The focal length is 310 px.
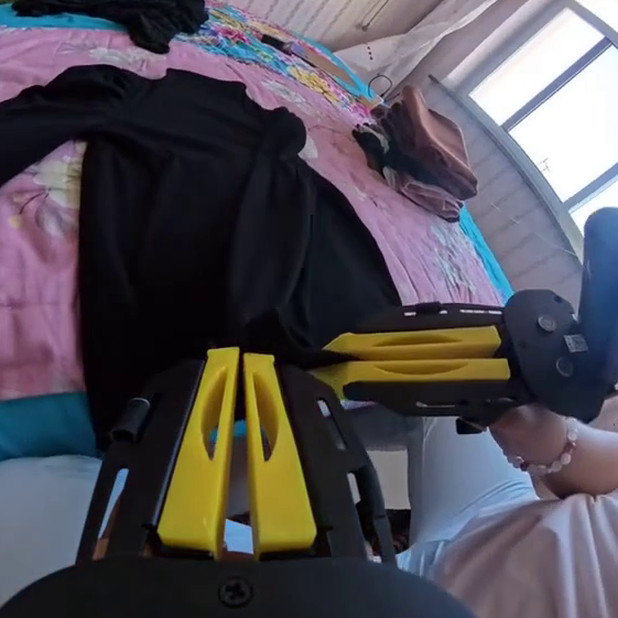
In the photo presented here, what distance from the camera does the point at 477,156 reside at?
5.649ft

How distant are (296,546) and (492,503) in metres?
0.410

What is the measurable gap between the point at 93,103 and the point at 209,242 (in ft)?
0.987

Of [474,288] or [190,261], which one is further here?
[474,288]

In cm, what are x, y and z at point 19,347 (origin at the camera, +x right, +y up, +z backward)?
(-22.9, -2.4, -17.3)

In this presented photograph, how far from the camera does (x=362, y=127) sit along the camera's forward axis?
2.823ft

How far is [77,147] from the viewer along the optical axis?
0.282 meters

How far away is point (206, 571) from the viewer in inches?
1.60

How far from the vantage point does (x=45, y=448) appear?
0.578ft

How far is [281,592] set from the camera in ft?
0.131

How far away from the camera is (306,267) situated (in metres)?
0.410

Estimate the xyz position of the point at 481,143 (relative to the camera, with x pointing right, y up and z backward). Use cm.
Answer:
(112.3, 104.8, -169.3)

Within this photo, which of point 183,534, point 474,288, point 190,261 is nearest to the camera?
point 183,534

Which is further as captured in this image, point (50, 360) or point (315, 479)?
point (50, 360)

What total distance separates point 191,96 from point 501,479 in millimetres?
796

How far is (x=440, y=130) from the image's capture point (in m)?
0.839

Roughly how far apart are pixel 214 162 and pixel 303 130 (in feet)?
0.924

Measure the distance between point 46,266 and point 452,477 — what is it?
556 millimetres

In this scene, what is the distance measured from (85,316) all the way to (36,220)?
0.393 feet

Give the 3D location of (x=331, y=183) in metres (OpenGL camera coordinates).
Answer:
(0.046, 0.229, -0.550)

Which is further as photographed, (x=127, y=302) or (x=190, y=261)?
(x=190, y=261)

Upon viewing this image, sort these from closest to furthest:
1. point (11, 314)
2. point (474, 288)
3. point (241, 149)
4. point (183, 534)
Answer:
1. point (183, 534)
2. point (11, 314)
3. point (241, 149)
4. point (474, 288)

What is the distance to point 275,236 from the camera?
397mm
